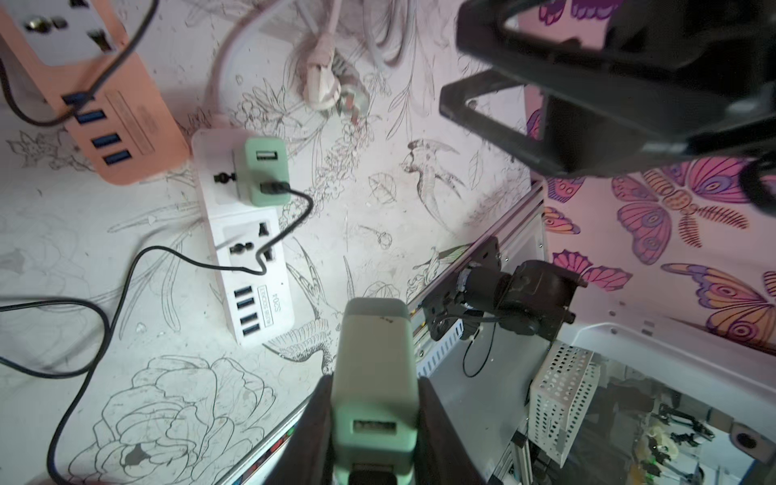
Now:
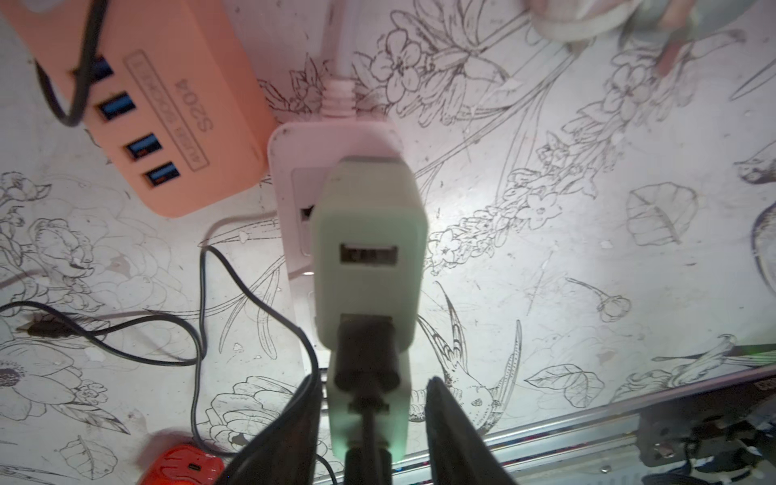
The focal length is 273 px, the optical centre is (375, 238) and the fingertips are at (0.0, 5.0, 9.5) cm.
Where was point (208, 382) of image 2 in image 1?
[100, 383]
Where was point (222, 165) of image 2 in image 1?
[163, 152]
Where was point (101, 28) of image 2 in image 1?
[110, 73]
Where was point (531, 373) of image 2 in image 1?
[362, 293]
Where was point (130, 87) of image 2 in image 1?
[106, 107]
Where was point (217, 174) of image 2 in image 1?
[159, 157]
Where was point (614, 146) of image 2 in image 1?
[354, 157]
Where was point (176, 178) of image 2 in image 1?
[129, 159]
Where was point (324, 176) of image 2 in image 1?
[229, 152]
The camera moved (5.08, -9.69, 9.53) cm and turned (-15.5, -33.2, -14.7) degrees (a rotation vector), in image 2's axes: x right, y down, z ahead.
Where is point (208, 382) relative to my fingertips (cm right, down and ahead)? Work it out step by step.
In image 1: (100, 383)
Lens distortion: small
Corrected for the turn = (100, 383) rotated by (15.5, 33.2, 14.7) degrees = (314, 239)
Disparity in y = 239 − 382 = -143 px
Pixels from centre = 239 − 238 = 1 px
Depth = (focal length × move down − pixels from centre × move ahead) ÷ disparity = (273 × (-9.69) − 1 × 9.53) ÷ (-143) = (-2645.37 − 9.53) ÷ (-143) = -2654.9 ÷ (-143) = 18.6 cm
Right of the camera ≈ -11.4 cm
Down from the camera ≈ 9.3 cm
From the fingertips = (right, down, depth) − fingertips = (-11.4, 9.3, 18.6) − (0.0, 5.0, 9.5) = (-11.4, 4.3, 9.1) cm
Is that point where the fingertips would close? no
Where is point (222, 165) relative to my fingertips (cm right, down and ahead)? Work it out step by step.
In image 1: (163, 152)
Lens distortion: small
Corrected for the turn = (163, 152) rotated by (15.5, 33.2, 14.7) degrees = (373, 59)
Disparity in x = 373 − 222 = 151 px
Pixels from centre = 373 − 375 = -2 px
Depth = (focal length × move right − pixels from centre × move ahead) ÷ disparity = (273 × 5.08 − (-2) × 9.53) ÷ 151 = (1386.84 − (-19.06)) ÷ 151 = 1405.9 ÷ 151 = 9.3 cm
Right of the camera ≈ -5.2 cm
Down from the camera ≈ -2.3 cm
From the fingertips = (right, down, depth) − fingertips = (-5.2, -2.3, 9.3) − (0.0, 5.0, 9.5) = (-5.2, -7.3, -0.2) cm
Is that point where the fingertips would close? no
